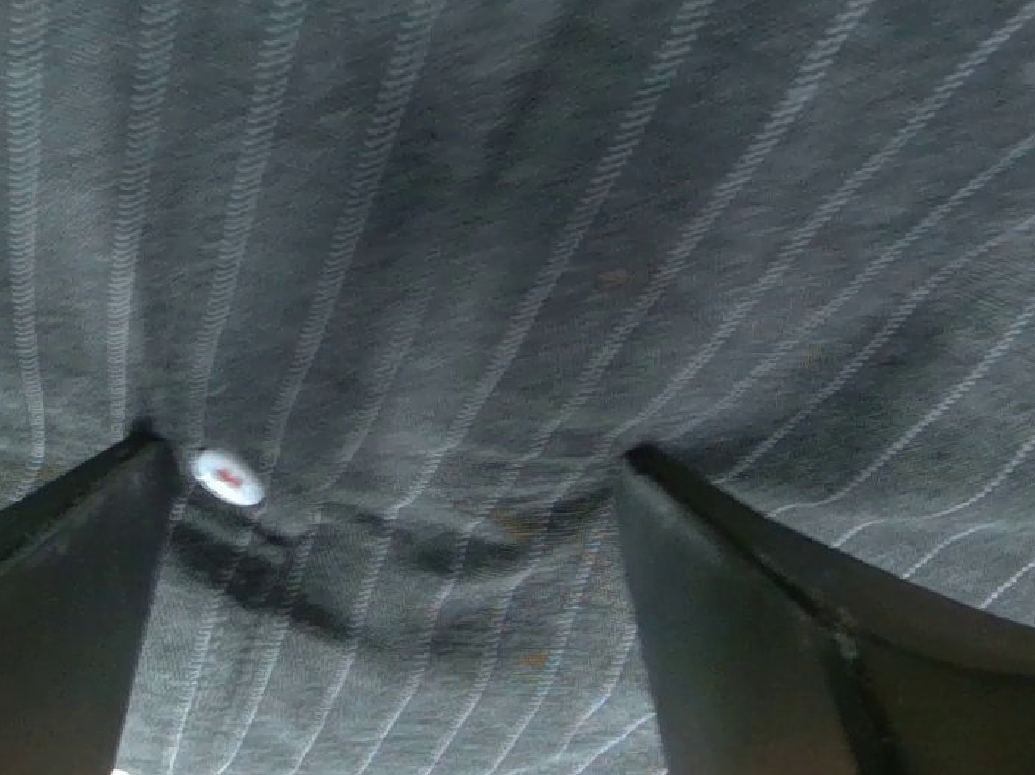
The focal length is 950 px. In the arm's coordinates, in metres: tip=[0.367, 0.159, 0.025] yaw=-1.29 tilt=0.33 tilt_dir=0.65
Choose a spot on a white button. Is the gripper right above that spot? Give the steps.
White button: at (226, 478)
Going straight down, the gripper lands at: (384, 461)
Offset right in the image ≈ -0.022 m
Offset up in the image ≈ 0.004 m
Image right, in the arm's axes = (cos(yaw), sin(yaw)) = (cos(-1.29), sin(-1.29)) = (0.277, -0.961)
Image up, in the arm's axes = (-sin(yaw), cos(yaw)) = (0.961, 0.277)
Move = offset right · image right + offset up · image up = -0.022 · (0.277, -0.961) + 0.004 · (0.961, 0.277) = (-0.002, 0.022) m
Target = tip + move = (0.367, 0.159) + (-0.002, 0.022) = (0.365, 0.181) m
Length of the move = √((-0.002)² + 0.022²) = 0.022 m
Lined up (within 0.02 m)? 0.022 ≥ 0.02, so no
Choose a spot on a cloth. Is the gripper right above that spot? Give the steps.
Cloth: at (785, 160)
Going straight down, the gripper lands at: (384, 461)
Offset right in the image ≈ 0.044 m
Offset up in the image ≈ 0.059 m
Image right, in the arm's axes = (cos(yaw), sin(yaw)) = (cos(-1.29), sin(-1.29)) = (0.277, -0.961)
Image up, in the arm's axes = (-sin(yaw), cos(yaw)) = (0.961, 0.277)
Move = offset right · image right + offset up · image up = 0.044 · (0.277, -0.961) + 0.059 · (0.961, 0.277) = (0.069, -0.026) m
Target = tip + move = (0.367, 0.159) + (0.069, -0.026) = (0.436, 0.133) m
Length of the move = √(0.069² + (-0.026)²) = 0.074 m
Lined up (within 0.02 m)? 0.074 ≥ 0.02, so no
